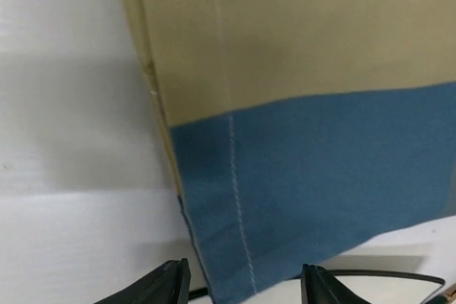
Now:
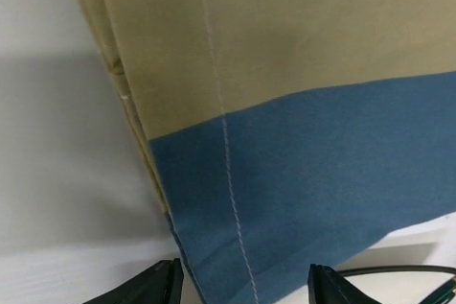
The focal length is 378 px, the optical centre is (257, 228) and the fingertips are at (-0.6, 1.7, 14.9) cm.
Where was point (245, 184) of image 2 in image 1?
[247, 175]
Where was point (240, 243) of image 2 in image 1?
[240, 229]
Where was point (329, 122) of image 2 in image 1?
[317, 126]
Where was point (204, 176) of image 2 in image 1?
[212, 164]
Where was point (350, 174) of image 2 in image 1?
[337, 174]
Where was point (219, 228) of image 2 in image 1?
[223, 213]
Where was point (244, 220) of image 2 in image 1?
[245, 207]
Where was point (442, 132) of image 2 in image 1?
[416, 141]
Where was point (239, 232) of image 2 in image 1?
[239, 218]
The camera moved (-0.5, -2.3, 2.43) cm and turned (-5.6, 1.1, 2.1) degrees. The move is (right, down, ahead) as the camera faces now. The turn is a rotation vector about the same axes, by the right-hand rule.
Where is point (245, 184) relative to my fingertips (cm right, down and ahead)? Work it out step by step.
In image 1: (247, 175)
Lens distortion: small
With the camera's turn undone = (247, 175) rotated by (5.6, -1.1, -2.1) degrees = (237, 137)
Parallax in y = 137 − 184 = -47 px
Pixels from centre = 137 − 228 = -91 px
Depth = (focal length × move down − pixels from centre × move ahead) / parallax = (378 × (-2.3) − (-91) × 2.43) / (-47) = (-869.4 − (-221.13)) / (-47) = -648.27 / (-47) = 13.8 cm
Right of the camera = (x − centre x) × depth / focal length = (245 − 257) × 13.8 / 378 = -0.4 cm
Down from the camera = (y − centre y) × depth / focal length = (184 − 228) × 13.8 / 378 = -1.6 cm
From the fingertips = (right, down, depth) − fingertips = (-0.4, -1.6, 13.8) − (-0.6, 1.7, 14.9) = (0.2, -3.3, -1.1) cm
Between the fingers? no
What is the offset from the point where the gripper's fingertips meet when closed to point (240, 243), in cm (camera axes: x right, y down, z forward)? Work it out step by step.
In image 1: (240, 229)
Lens distortion: small
With the camera's turn undone = (240, 229) rotated by (5.6, -1.1, -2.1) degrees = (232, 193)
Parallax in y = 193 − 243 = -50 px
Pixels from centre = 193 − 228 = -35 px
Depth = (focal length × move down − pixels from centre × move ahead) / parallax = (378 × (-2.3) − (-35) × 2.43) / (-50) = (-869.4 − (-85.05)) / (-50) = -784.35 / (-50) = 15.7 cm
Right of the camera = (x − centre x) × depth / focal length = (240 − 257) × 15.7 / 378 = -0.7 cm
Down from the camera = (y − centre y) × depth / focal length = (243 − 228) × 15.7 / 378 = 0.6 cm
From the fingertips = (right, down, depth) − fingertips = (-0.7, 0.6, 15.7) − (-0.6, 1.7, 14.9) = (-0.1, -1.1, 0.8) cm
Between the fingers? maybe
